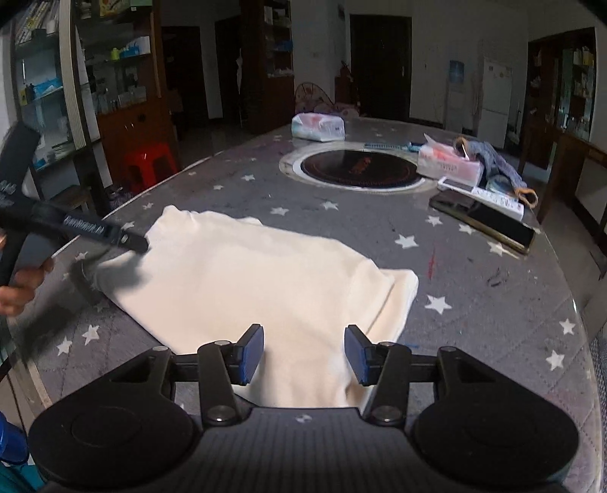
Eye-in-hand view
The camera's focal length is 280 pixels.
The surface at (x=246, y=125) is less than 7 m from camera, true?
Yes
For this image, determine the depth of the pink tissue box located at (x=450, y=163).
Around 0.424 m
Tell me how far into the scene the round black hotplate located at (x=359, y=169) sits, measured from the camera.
Around 0.514 m
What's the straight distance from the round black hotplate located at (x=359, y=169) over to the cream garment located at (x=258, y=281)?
Around 0.372 m
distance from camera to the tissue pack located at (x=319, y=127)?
Around 0.642 m
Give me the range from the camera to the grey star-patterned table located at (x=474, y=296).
Around 0.234 m
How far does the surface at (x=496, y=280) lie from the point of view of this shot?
Around 0.249 m
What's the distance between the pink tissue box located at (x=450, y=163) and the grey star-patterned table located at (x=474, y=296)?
Around 0.295 m
